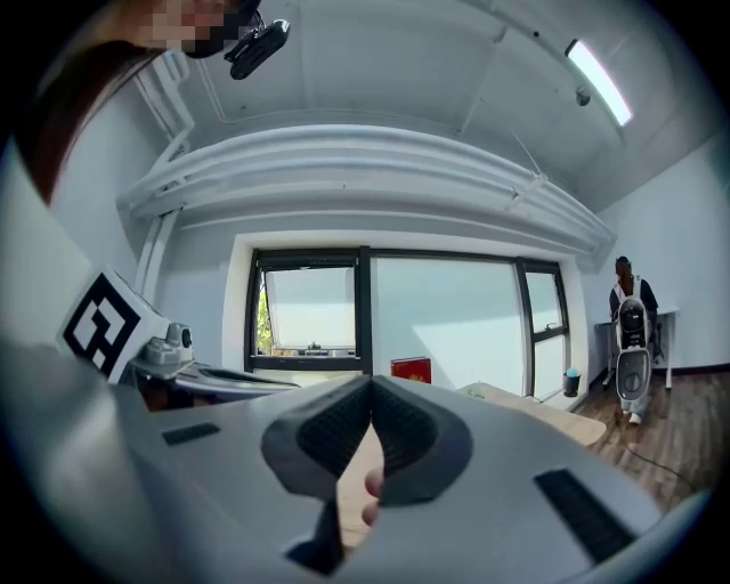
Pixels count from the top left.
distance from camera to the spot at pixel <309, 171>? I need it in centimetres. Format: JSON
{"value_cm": 81.4}
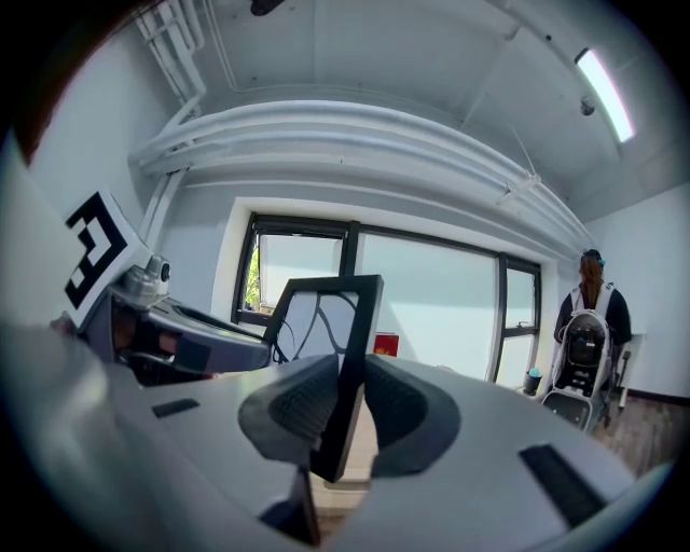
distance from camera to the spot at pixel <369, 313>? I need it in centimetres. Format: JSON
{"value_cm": 12.1}
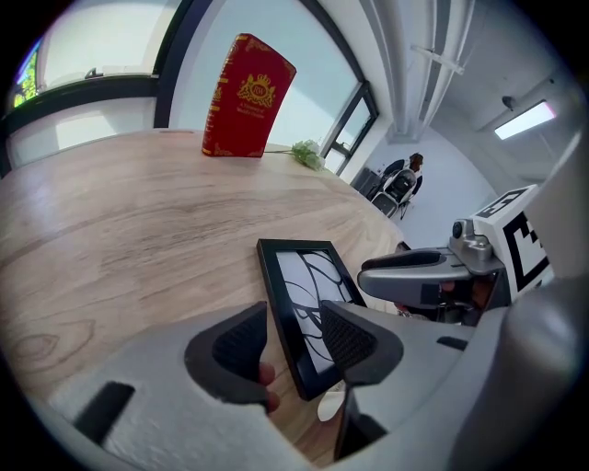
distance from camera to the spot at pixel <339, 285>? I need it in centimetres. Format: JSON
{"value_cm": 15.8}
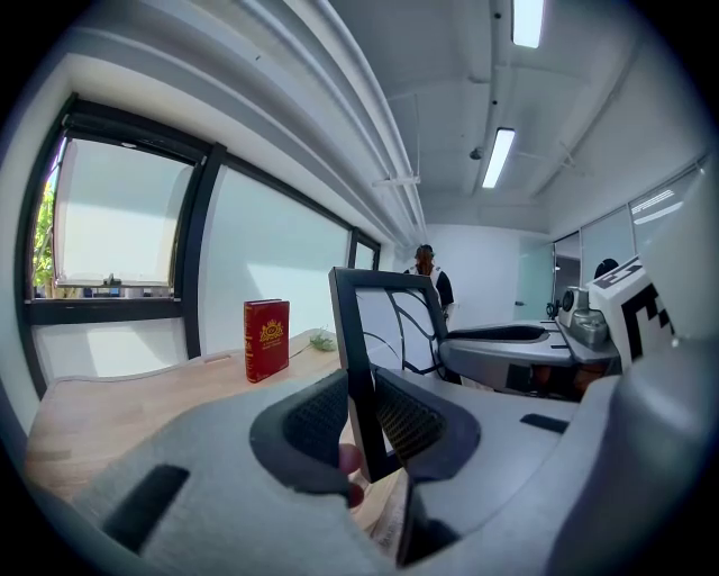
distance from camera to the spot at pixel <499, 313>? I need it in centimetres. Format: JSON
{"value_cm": 280.7}
